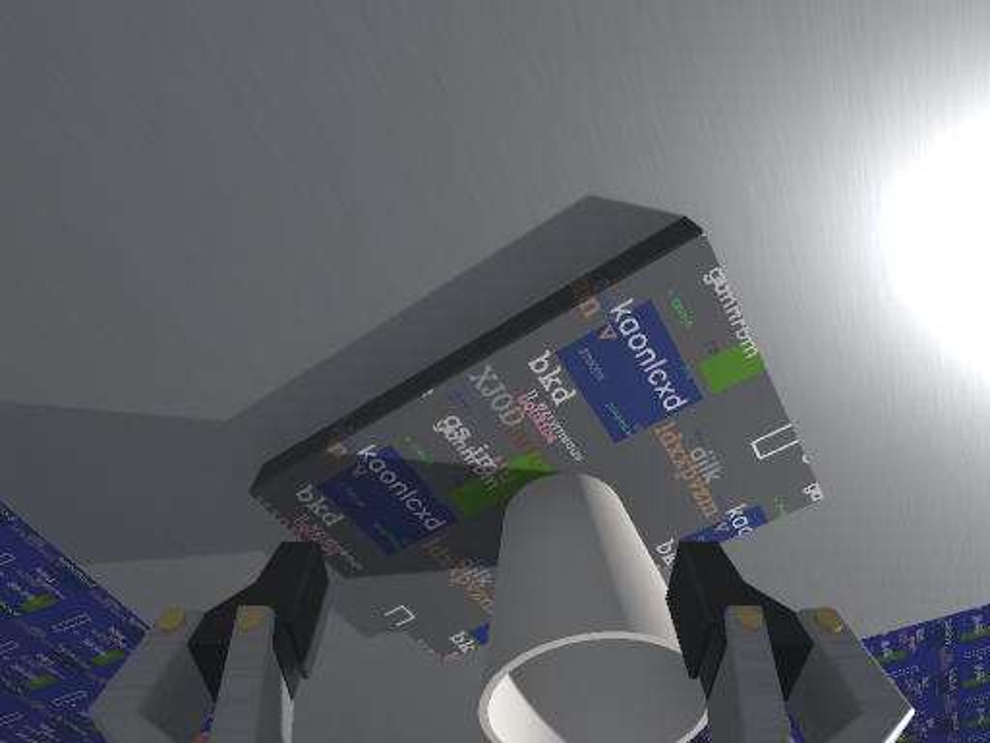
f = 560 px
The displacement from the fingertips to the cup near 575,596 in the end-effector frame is 24 mm to the right, 43 mm down and 26 mm forward.
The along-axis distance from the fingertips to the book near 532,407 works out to 97 mm.
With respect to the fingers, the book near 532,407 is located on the right.
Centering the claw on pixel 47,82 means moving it 146 mm to the left and 95 mm up.
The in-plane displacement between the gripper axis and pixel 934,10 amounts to 139 mm to the right and 114 mm up.
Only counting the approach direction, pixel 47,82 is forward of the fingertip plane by 115 mm.
